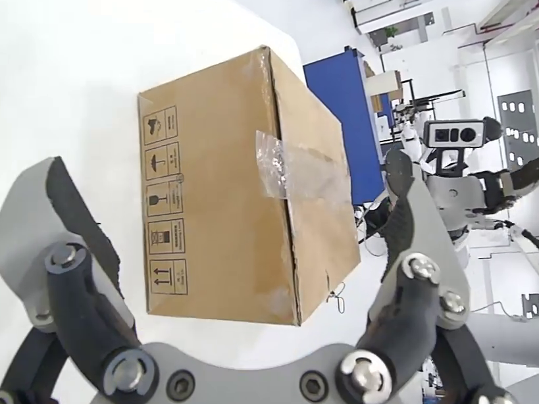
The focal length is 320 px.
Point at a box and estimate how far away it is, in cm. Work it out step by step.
Position in the image: (249, 209)
Edge pixels: (243, 55), (255, 321)
Apparent size = √((255 - 243)² + (321 - 55)²) = 266 px
Actual size ≈ 23.8 cm
Distance = focal length × actual size / apparent size = 320 × 23.8 / 266 = 28.6 cm
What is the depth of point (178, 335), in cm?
33.8
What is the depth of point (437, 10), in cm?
600.4
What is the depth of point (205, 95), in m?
0.310
